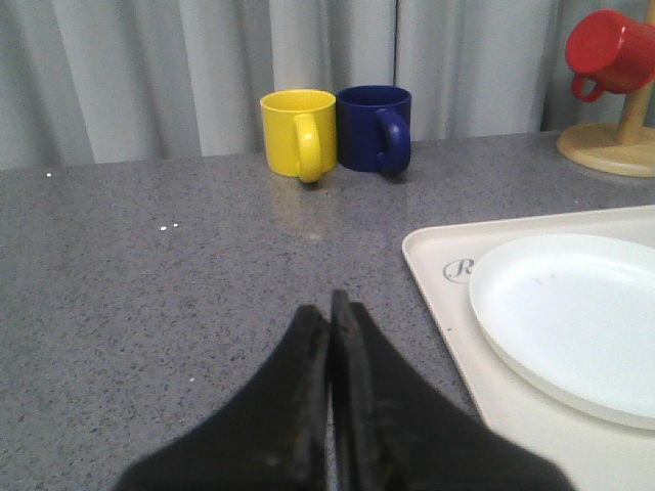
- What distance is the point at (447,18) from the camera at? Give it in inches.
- about 24.1 in
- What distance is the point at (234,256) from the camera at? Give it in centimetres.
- about 44.9 cm
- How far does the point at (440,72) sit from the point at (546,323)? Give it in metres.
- about 0.394 m
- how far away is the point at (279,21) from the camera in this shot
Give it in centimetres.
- about 59.0 cm
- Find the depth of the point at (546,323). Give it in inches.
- about 13.9 in
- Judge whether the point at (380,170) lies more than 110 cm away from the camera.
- no
